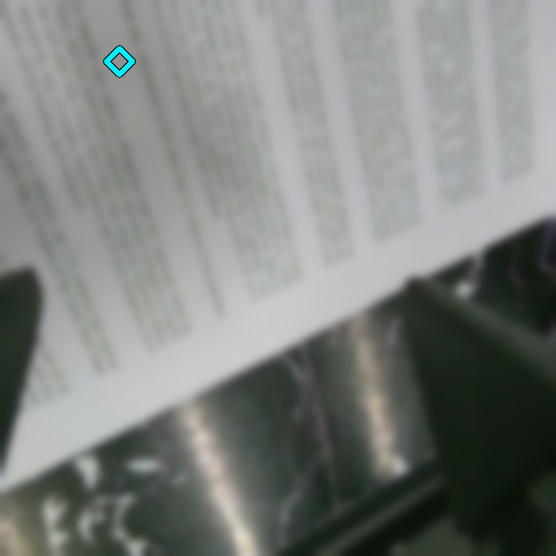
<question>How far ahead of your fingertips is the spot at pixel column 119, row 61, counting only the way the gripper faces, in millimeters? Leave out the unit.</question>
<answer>58</answer>
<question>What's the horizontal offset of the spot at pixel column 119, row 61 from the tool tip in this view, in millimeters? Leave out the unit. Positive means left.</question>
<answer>29</answer>
